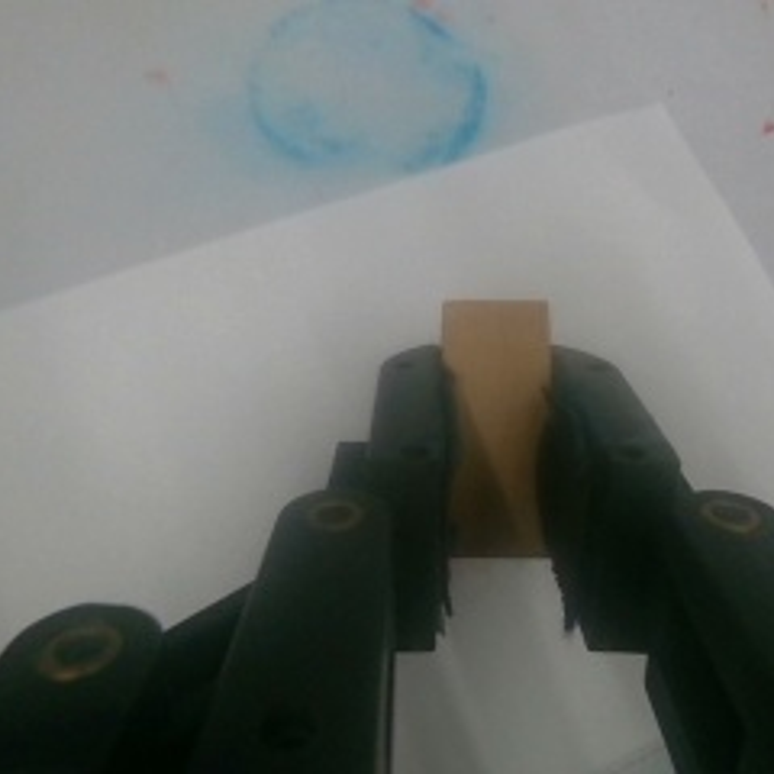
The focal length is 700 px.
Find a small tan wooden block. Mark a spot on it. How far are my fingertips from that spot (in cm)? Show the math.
Where the fingertips would meet: pixel (492, 427), depth ≈ 11.2 cm
Small tan wooden block: pixel (491, 424), depth ≈ 9.7 cm
Ahead = object depth - fingertip depth = 9.7 - 11.2 = -1.5 cm
Right of the fingertips ≈ -0.1 cm
Down from the fingertips ≈ -0.1 cm
Distance = sqrt(ahead^2 + right^2 + down^2) = sqrt((-1.5)^2 + (-0.1)^2 + (-0.1)^2) = 1.5 cm
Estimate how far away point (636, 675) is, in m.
0.11
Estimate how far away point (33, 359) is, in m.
0.12
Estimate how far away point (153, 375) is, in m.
0.12
